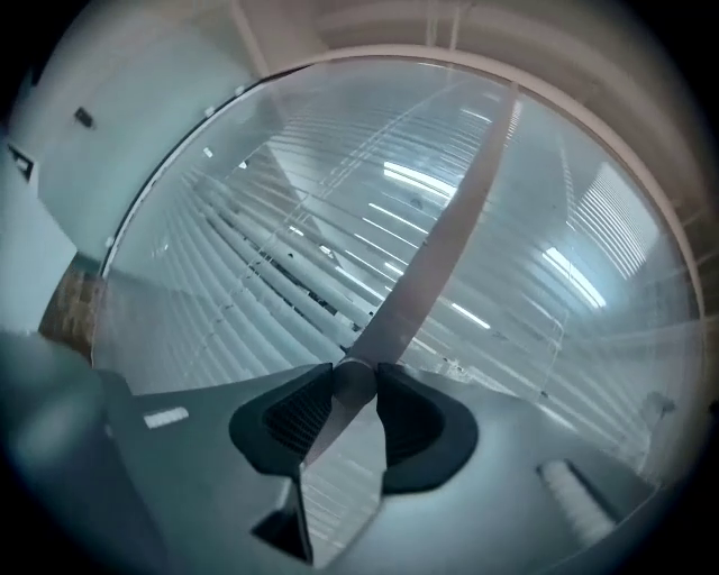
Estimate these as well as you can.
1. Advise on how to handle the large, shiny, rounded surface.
Gently, avoiding knocks and scratches
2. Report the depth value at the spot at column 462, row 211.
11.4 centimetres
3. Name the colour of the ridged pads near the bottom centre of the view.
Black
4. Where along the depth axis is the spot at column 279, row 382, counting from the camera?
6.7 centimetres
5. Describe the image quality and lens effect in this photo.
The photo is soft and hazy, with strong fisheye distortion and dark corners.
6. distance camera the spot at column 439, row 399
5.8 centimetres
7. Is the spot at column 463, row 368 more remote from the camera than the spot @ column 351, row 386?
yes
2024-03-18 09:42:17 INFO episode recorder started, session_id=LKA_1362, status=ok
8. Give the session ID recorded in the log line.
LKA_1362
